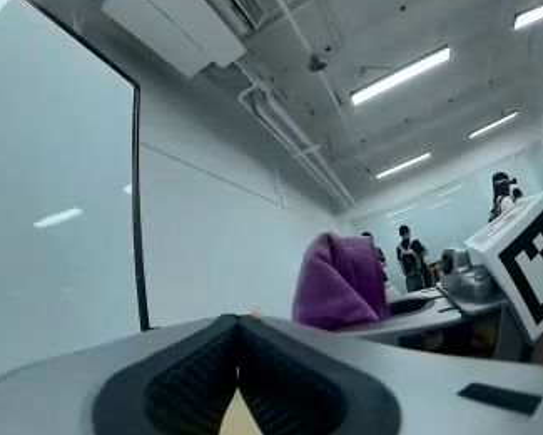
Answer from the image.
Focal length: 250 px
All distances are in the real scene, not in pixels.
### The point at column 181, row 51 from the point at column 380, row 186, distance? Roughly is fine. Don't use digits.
Five hundred twenty-one centimetres

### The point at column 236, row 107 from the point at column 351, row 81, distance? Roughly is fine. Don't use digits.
One hundred eighty-seven centimetres

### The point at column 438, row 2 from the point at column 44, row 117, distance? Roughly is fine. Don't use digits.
Four hundred fourteen centimetres

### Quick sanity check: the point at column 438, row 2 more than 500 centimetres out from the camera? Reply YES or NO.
NO

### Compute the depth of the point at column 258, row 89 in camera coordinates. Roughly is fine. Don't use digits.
Two hundred twenty-nine centimetres

